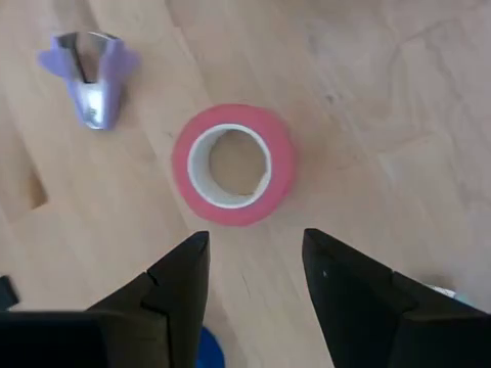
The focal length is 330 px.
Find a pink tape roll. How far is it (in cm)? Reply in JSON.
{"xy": [218, 205], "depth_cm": 17.1}
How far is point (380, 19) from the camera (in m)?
0.15
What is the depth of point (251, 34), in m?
0.17
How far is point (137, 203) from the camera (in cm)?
21.4
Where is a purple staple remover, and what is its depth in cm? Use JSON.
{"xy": [93, 95], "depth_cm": 19.4}
